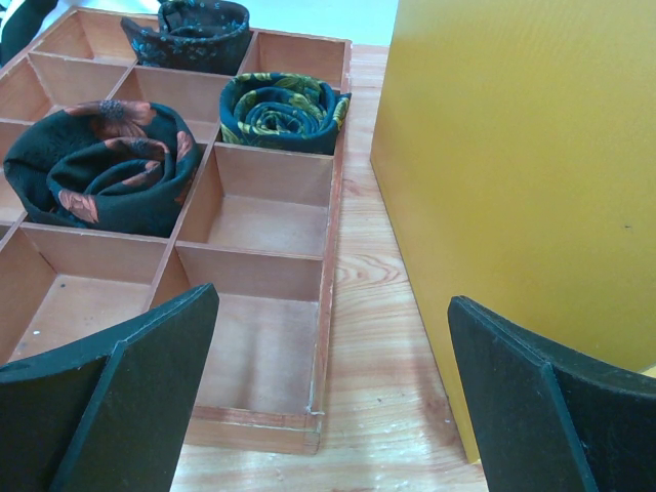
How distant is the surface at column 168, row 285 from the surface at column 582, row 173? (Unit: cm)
19.2 cm.

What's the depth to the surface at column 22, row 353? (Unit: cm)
21.5 cm.

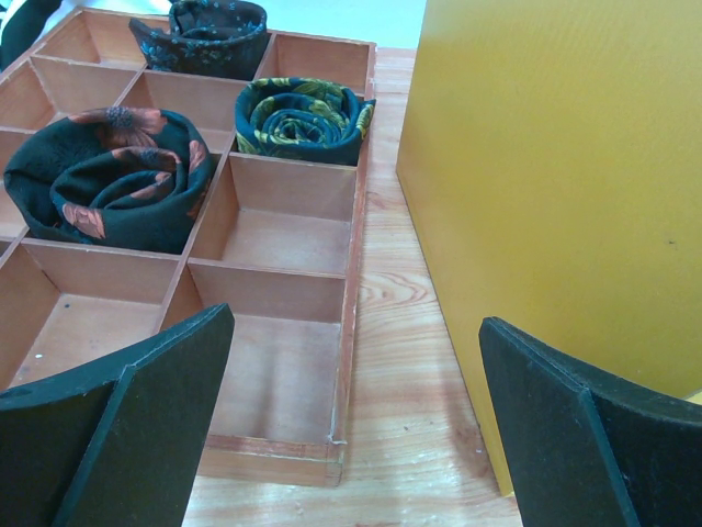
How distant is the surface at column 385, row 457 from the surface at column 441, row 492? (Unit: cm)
3.1 cm.

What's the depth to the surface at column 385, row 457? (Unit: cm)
21.1 cm.

